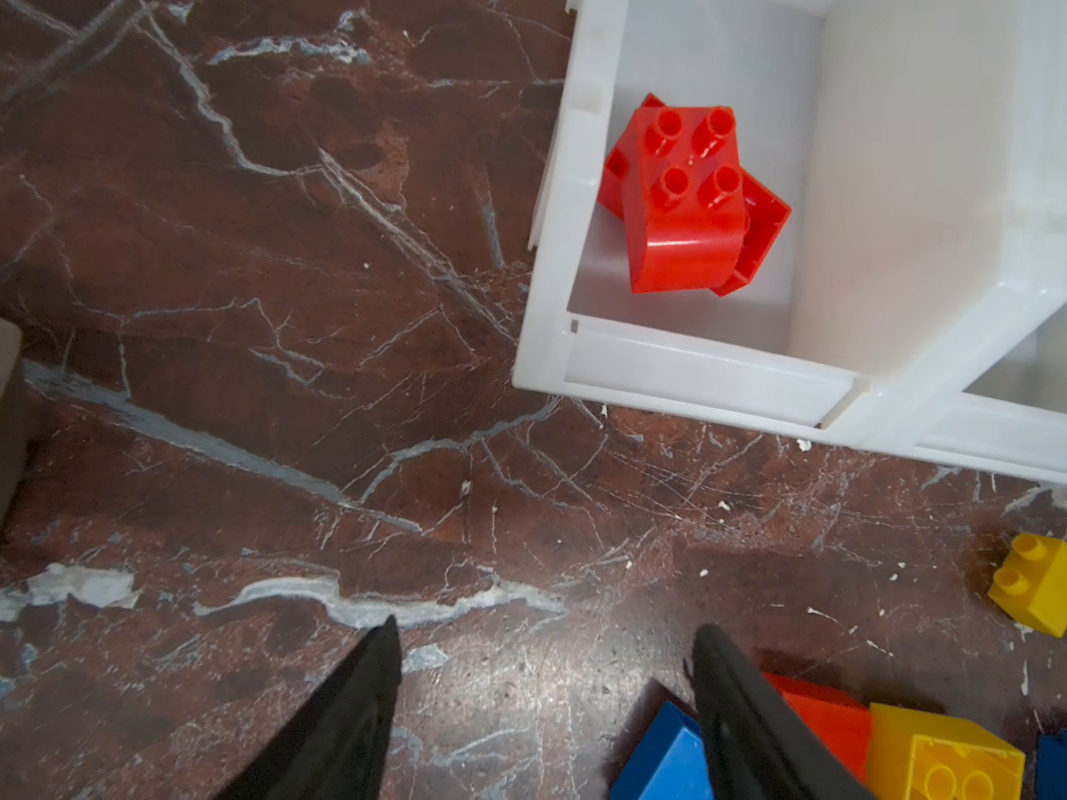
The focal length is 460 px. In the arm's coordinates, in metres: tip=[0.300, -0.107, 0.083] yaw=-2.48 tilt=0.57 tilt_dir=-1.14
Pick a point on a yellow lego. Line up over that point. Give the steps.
Yellow lego: pixel (1043, 576)
Going straight down, the gripper lands at: (510, 557)
Offset right in the picture ≈ 0.215 m
Offset up in the picture ≈ -0.012 m
Picture right, in the arm's axes = (cos(yaw), sin(yaw)) = (cos(-2.48), sin(-2.48)) = (-0.789, -0.614)
Picture up, in the arm's axes = (-sin(yaw), cos(yaw)) = (0.614, -0.789)
Move = offset right × picture right + offset up × picture up = 0.215 × (-0.789, -0.614) + (-0.012) × (0.614, -0.789) = (-0.177, -0.123) m
New position = tip + move = (0.300, -0.107) + (-0.177, -0.123) = (0.123, -0.230) m
Length of the move = √((-0.177)² + (-0.123)²) = 0.216 m
Lined up before moving (within 0.02 m)? 0.216 ≥ 0.02, so no
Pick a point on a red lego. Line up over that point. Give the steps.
Red lego: pixel (827, 708)
Going straight down, the gripper lands at: (510, 557)
Offset right in the picture ≈ 0.117 m
Offset up in the picture ≈ -0.053 m
Picture right, in the arm's axes = (cos(yaw), sin(yaw)) = (cos(-2.48), sin(-2.48)) = (-0.789, -0.614)
Picture up, in the arm's axes = (-sin(yaw), cos(yaw)) = (0.614, -0.789)
Move = offset right × picture right + offset up × picture up = 0.117 × (-0.789, -0.614) + (-0.053) × (0.614, -0.789) = (-0.125, -0.030) m
New position = tip + move = (0.300, -0.107) + (-0.125, -0.030) = (0.175, -0.137) m
Length of the move = √((-0.125)² + (-0.030)²) = 0.129 m
Lined up before moving (within 0.02 m)? 0.129 ≥ 0.02, so no
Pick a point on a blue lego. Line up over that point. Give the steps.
Blue lego: pixel (666, 773)
Going straight down, the gripper lands at: (510, 557)
Offset right in the picture ≈ 0.053 m
Offset up in the picture ≈ -0.068 m
Picture right, in the arm's axes = (cos(yaw), sin(yaw)) = (cos(-2.48), sin(-2.48)) = (-0.789, -0.614)
Picture up, in the arm's axes = (-sin(yaw), cos(yaw)) = (0.614, -0.789)
Move = offset right × picture right + offset up × picture up = 0.053 × (-0.789, -0.614) + (-0.068) × (0.614, -0.789) = (-0.084, 0.021) m
New position = tip + move = (0.300, -0.107) + (-0.084, 0.021) = (0.216, -0.086) m
Length of the move = √((-0.084)² + 0.021²) = 0.087 m
Lined up before moving (within 0.02 m)? 0.087 ≥ 0.02, so no
